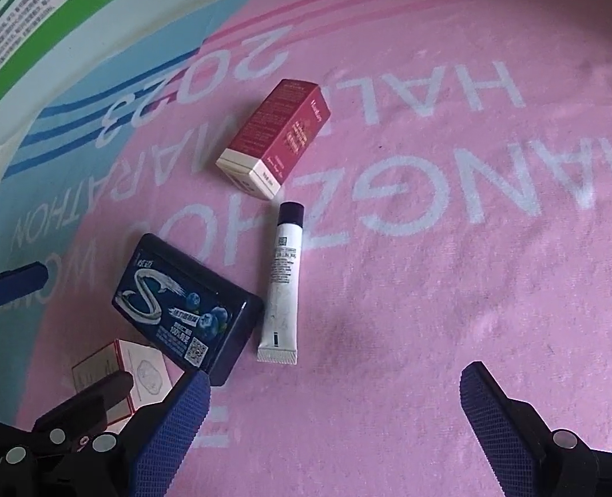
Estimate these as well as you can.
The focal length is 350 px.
From the camera, how far is the spot at (278, 239)? Report lengths in centimetres. Round it.
18 cm.

Tell me the distance from the viewpoint to the spot at (345, 296). Report lengths in centimetres. Round it.
17 cm.

Tell me the distance from the viewpoint to the spot at (326, 47). Report lengths in centimetres. Round it.
24 cm.

what is distance of the spot at (213, 326) to the camera
Report lengths in centimetres. Round it.
16 cm.

What's the depth to the spot at (207, 132)? Report lengths in centimetres. Round it.
25 cm.

What's the camera depth reading for the spot at (233, 376)? Report lengths in centimetres. Round it.
17 cm.

Determine the distance from the spot at (213, 326) to the spot at (233, 376). Report lengths in centimetres. Round it.
3 cm.

How far does the spot at (309, 327) lie from the point of view of this shot? Report lengths in centimetres. Round it.
17 cm.

